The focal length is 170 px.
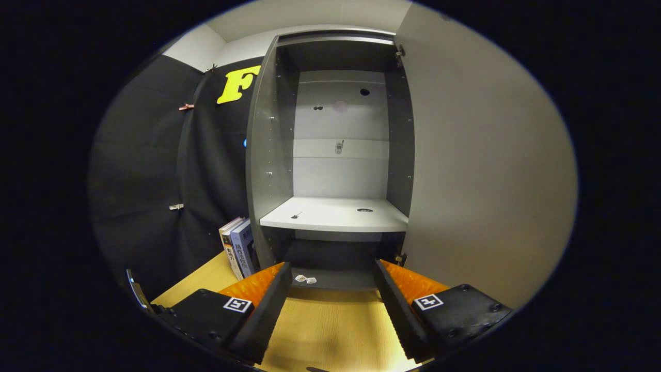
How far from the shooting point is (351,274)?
41.3cm

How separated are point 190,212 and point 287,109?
90.9cm

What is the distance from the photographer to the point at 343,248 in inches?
21.96

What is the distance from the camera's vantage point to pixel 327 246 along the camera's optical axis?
0.57 metres

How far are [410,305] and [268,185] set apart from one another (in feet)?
1.34

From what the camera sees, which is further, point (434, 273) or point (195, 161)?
point (195, 161)

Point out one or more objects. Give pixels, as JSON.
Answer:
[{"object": "door", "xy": [485, 170]}]

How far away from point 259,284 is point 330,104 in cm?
64.0

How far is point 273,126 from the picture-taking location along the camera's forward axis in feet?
1.32

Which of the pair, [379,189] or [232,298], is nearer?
[232,298]

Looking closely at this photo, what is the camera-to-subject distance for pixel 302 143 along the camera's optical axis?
0.58 metres

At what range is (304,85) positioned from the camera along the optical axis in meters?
0.54

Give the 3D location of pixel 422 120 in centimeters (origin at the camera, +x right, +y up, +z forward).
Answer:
(18.2, 15.7, 26.9)

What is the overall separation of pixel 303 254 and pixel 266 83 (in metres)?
0.59

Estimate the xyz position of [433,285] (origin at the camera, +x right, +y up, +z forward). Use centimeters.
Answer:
(7.2, -7.7, 8.2)

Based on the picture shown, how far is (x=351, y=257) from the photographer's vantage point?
0.50m

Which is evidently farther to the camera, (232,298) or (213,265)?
(213,265)

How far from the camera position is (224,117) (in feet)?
2.33
